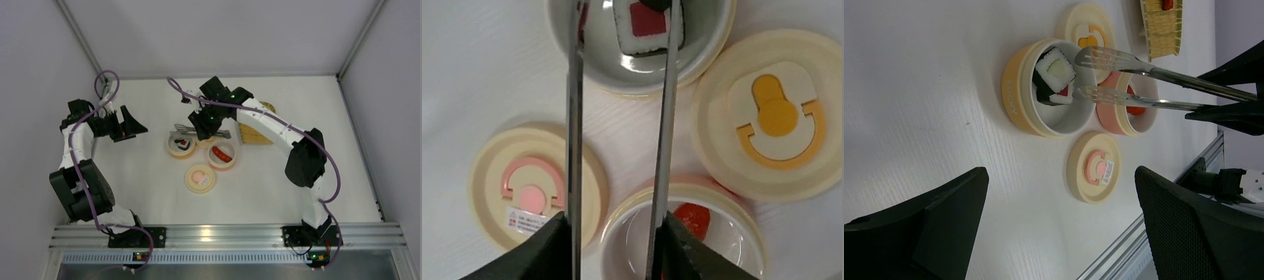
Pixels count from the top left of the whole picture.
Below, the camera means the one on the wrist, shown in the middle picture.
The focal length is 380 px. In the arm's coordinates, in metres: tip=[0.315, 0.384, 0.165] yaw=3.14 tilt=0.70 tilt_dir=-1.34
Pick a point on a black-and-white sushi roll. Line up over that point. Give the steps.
Black-and-white sushi roll: at (642, 25)
Where the gripper would land: (652, 154)
Offset right in the picture ≈ -0.004 m
Offset up in the picture ≈ 0.088 m
Picture right, in the arm's axes = (cos(yaw), sin(yaw)) = (cos(3.14), sin(3.14)) = (-1.000, 0.002)
Picture up, in the arm's axes = (-sin(yaw), cos(yaw)) = (-0.002, -1.000)
Move = offset right × picture right + offset up × picture up = -0.004 × (-1.000, 0.002) + 0.088 × (-0.002, -1.000) = (0.004, -0.088) m
Target = tip + move = (0.315, 0.384) + (0.004, -0.088) = (0.319, 0.296) m
Length of the move = √(0.004² + (-0.088)²) = 0.088 m
Lined up before moving (within 0.02 m)? 0.088 ≥ 0.02, so no
